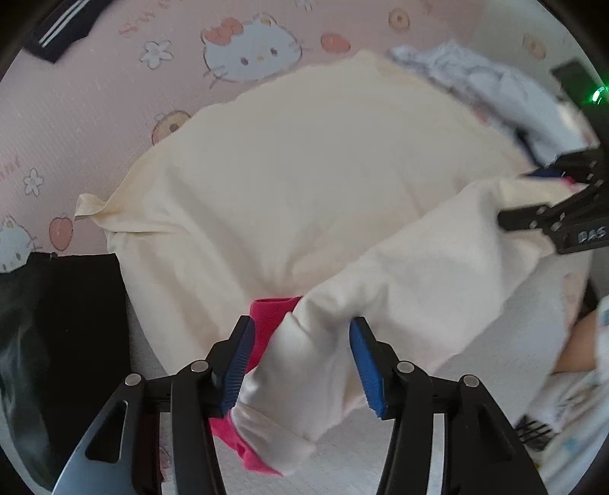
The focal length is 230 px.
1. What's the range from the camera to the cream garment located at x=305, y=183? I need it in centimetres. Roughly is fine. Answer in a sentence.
Along the camera's viewing axis, the cream garment located at x=305, y=183 is 23 centimetres out.
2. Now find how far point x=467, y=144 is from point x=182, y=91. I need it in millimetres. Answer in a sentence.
Point x=182, y=91 and point x=467, y=144 sit about 409 millimetres from each other.
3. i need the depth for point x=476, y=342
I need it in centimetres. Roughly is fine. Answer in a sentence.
In camera coordinates, point x=476, y=342 has a depth of 15 centimetres.
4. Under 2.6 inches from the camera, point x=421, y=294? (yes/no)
No
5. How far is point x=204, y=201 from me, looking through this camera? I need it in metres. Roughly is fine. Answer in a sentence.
The estimated depth of point x=204, y=201 from the camera is 0.24 metres.
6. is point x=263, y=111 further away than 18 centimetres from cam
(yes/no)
Yes
